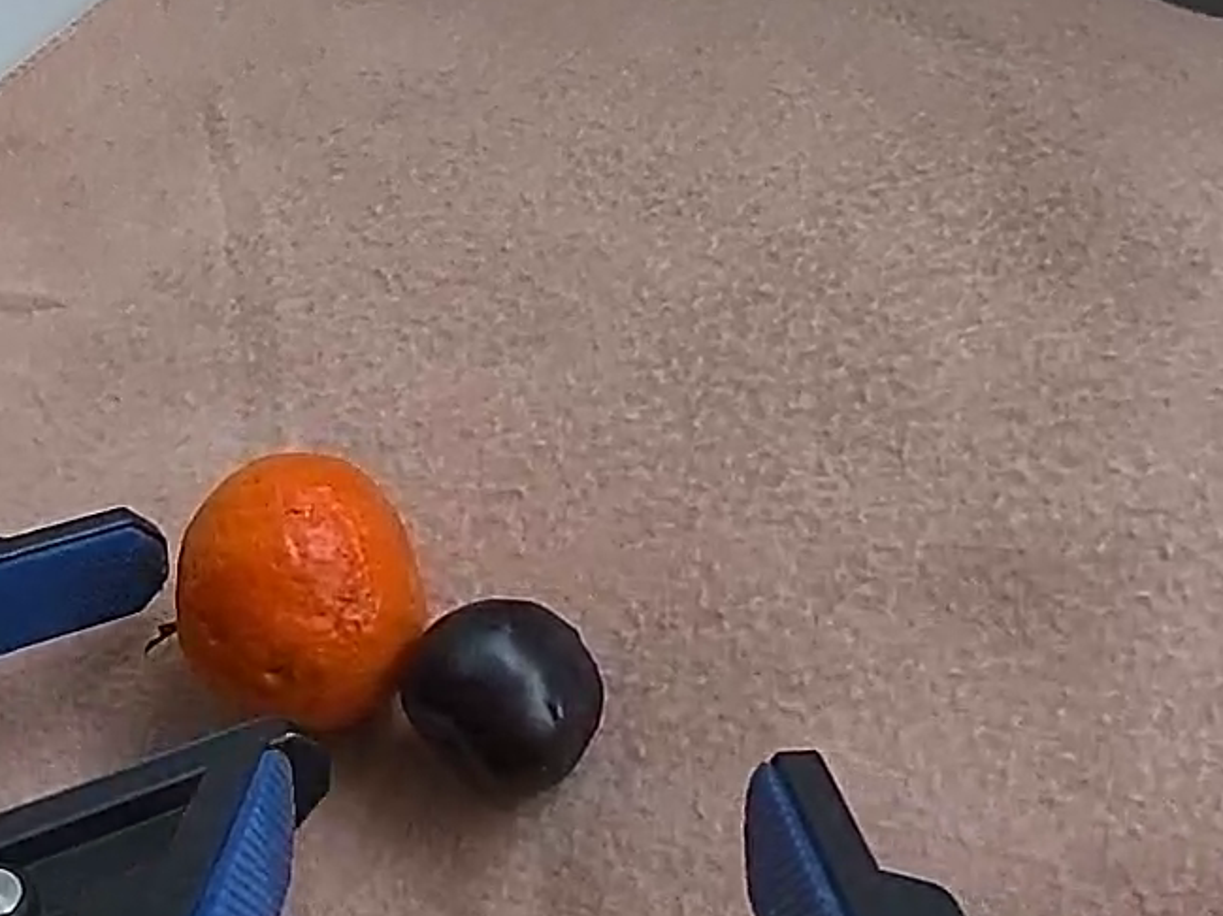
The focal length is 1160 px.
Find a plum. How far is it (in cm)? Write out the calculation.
Pixel: (504, 694)
Opposite edges: (427, 629), (586, 749)
Size in the image = √((586 - 427)² + (749 - 629)²) = 199 px
Physical size ≈ 2.7 cm
Distance from the camera = focal length × physical size / size in the image = 1160 × 2.7 / 199 = 15.7 cm
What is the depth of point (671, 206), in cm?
20.8
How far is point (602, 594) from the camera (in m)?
0.17
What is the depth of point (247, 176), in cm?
25.0
